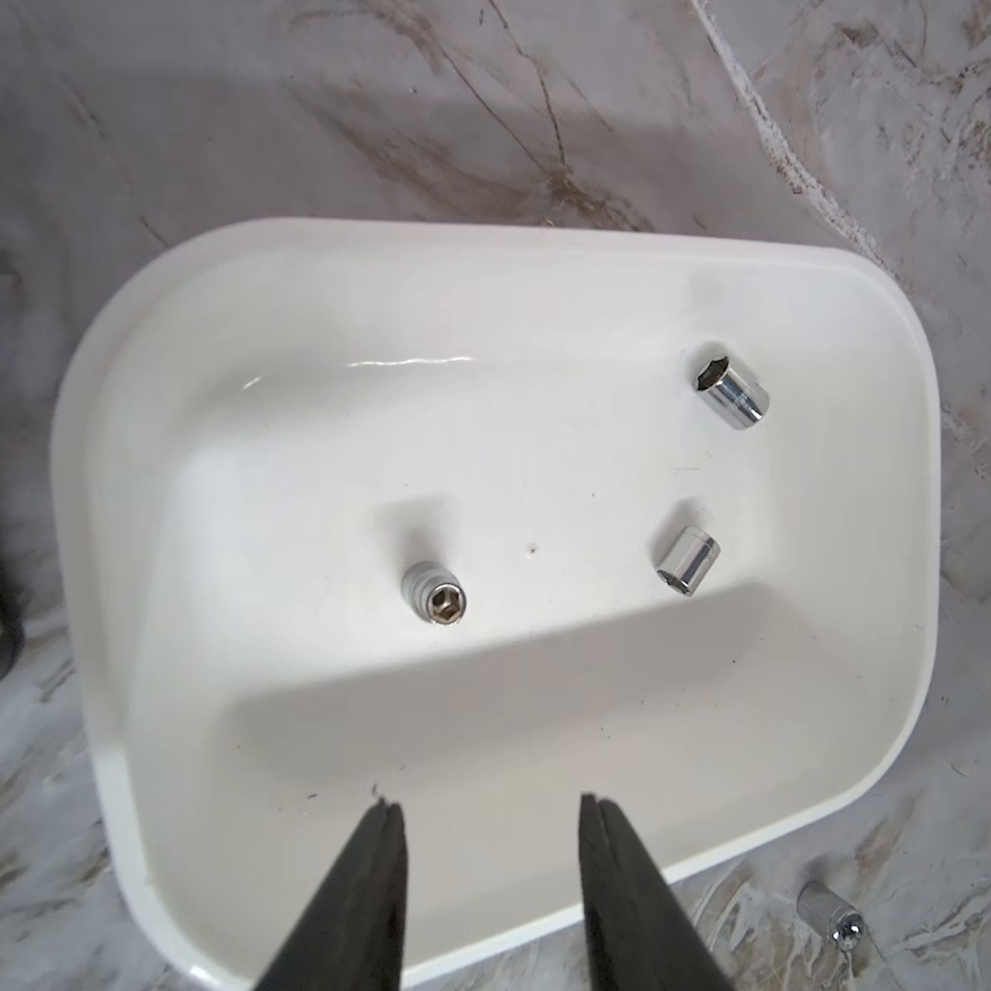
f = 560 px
**Distance of the small silver socket located at (684, 566) from the gripper fingertips in cm?**
The gap between the jaw tips and the small silver socket located at (684, 566) is about 14 cm.

